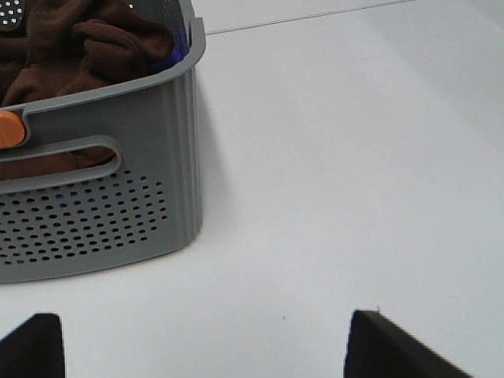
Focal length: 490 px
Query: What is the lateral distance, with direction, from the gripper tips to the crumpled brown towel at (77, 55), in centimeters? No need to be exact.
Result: 11cm left
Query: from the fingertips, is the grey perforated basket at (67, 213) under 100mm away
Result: no
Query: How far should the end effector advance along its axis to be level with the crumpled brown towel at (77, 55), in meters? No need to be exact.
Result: 0.38m
